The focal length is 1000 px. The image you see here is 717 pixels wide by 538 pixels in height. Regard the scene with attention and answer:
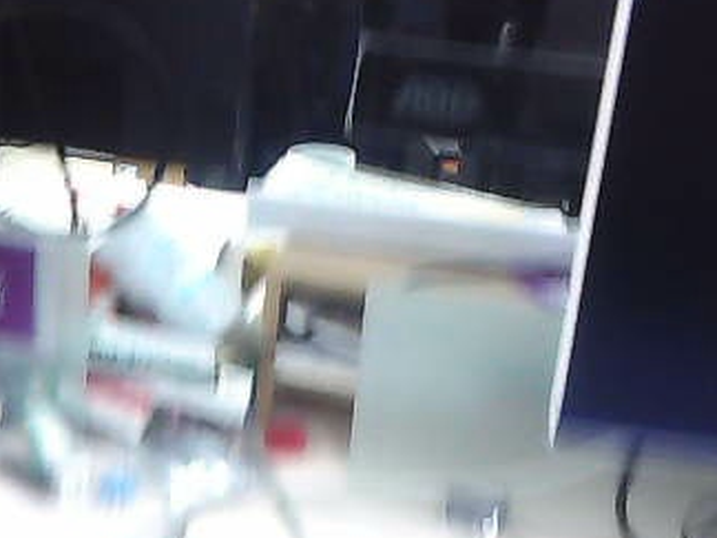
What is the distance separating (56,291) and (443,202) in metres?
0.303

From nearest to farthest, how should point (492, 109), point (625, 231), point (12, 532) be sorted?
point (625, 231) → point (12, 532) → point (492, 109)

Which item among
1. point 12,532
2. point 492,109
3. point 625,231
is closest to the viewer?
point 625,231

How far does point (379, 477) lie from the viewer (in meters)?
0.715

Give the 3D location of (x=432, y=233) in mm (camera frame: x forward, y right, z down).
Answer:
(750, 54, -26)

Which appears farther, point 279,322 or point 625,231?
point 279,322

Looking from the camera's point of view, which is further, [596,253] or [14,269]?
[14,269]

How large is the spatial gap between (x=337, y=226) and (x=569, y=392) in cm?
34.1

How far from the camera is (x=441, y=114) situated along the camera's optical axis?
30.98 inches

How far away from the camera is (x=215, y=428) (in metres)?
0.780

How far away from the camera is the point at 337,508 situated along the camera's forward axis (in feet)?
2.337

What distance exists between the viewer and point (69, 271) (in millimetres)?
728

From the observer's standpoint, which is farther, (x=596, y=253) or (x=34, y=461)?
(x=34, y=461)

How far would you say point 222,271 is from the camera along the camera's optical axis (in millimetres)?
818

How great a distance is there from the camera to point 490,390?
67.8cm

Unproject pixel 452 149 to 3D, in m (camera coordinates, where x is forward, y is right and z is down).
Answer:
(0.795, 0.073, -0.094)

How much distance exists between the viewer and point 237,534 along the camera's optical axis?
2.205 ft

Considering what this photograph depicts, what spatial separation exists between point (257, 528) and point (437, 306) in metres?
0.191

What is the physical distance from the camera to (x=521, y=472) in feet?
2.277

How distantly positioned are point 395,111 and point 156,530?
36.3cm

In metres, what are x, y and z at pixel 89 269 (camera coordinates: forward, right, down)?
(0.749, -0.204, 0.000)

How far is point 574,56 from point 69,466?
1.551 feet

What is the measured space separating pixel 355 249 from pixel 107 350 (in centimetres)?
21.2
